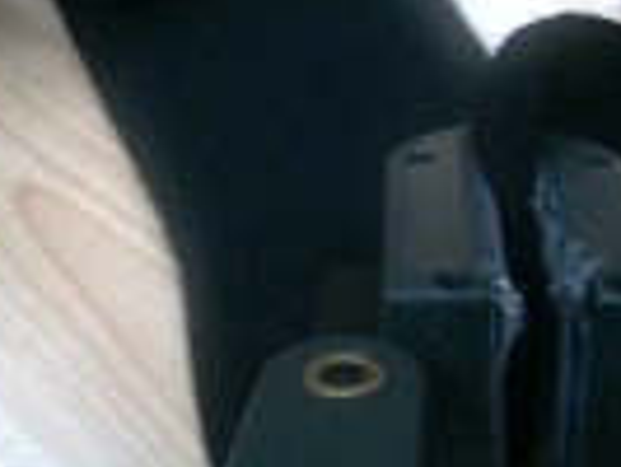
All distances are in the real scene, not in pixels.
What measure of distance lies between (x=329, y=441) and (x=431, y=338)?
0.051 feet

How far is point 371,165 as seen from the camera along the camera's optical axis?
19.2cm

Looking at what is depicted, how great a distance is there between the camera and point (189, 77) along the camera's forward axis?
206 millimetres

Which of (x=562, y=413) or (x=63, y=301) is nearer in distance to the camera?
(x=562, y=413)

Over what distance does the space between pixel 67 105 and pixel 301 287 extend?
2.59 inches

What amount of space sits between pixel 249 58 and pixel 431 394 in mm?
137

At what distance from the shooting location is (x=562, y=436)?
8.1 cm

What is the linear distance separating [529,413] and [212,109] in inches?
5.02

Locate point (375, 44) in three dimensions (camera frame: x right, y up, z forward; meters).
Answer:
(0.014, 0.039, 0.204)

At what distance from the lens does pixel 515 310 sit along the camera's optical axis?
83mm

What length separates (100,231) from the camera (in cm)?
19.7

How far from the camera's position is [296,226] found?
0.19m

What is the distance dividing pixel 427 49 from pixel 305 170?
0.04 meters

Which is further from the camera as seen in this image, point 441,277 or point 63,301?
point 63,301

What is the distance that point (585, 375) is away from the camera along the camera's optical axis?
0.251 ft

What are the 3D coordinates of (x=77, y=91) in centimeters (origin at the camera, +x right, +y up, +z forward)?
(-4.7, 3.0, 21.2)

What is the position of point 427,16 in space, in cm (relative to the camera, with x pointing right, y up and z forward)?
(2.4, 4.5, 20.7)

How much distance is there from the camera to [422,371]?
0.237 feet

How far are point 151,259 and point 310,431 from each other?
0.13 meters

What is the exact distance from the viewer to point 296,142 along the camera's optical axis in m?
0.20
